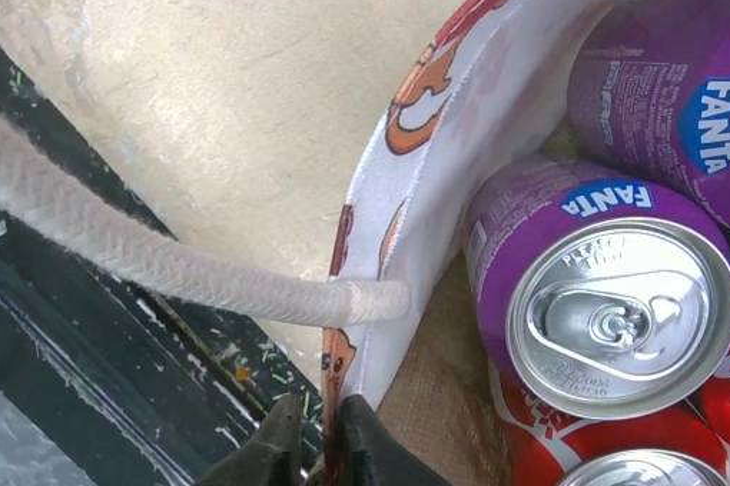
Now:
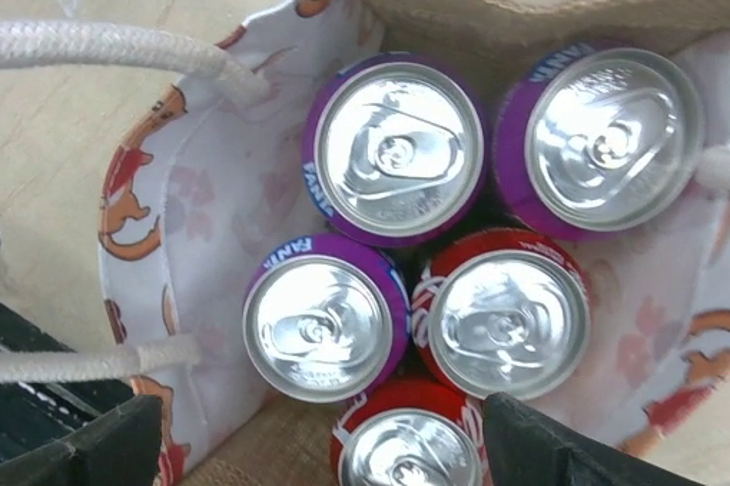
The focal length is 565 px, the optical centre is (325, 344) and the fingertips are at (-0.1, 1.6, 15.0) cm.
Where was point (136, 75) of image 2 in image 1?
out of view
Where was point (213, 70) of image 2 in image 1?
out of view
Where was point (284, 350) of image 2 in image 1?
[554, 339]
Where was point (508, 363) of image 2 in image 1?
out of view
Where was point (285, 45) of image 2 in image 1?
out of view
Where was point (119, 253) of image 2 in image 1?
[392, 140]
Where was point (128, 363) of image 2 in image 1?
[341, 312]
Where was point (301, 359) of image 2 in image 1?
[570, 353]
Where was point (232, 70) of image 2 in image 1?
out of view
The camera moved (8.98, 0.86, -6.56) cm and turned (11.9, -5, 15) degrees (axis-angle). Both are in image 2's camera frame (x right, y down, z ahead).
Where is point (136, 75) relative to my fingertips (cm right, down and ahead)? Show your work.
Same point in image 1: out of view, so can't triangulate
Estimated depth ~ 30.3 cm
Right of the camera ~ -10.3 cm
Down from the camera ~ -14.7 cm
Offset = (right, down, depth) - fingertips = (-10.3, -14.7, 30.3) - (-0.1, 1.6, 15.0) = (-10.2, -16.3, 15.3) cm
If I closed now, would that point be between the fingertips? no
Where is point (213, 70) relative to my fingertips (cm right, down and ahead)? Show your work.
Same point in image 1: out of view, so can't triangulate
Estimated depth ~ 16.0 cm
Right of the camera = (x - centre x) * depth / focal length = (213 - 325) * 16.0 / 565 = -3.2 cm
Down from the camera = (y - centre y) * depth / focal length = (70 - 344) * 16.0 / 565 = -7.8 cm
Offset = (right, down, depth) - fingertips = (-3.2, -7.8, 16.0) - (-0.1, 1.6, 15.0) = (-3.1, -9.4, 1.0) cm
If I closed now, would that point be between the fingertips? no
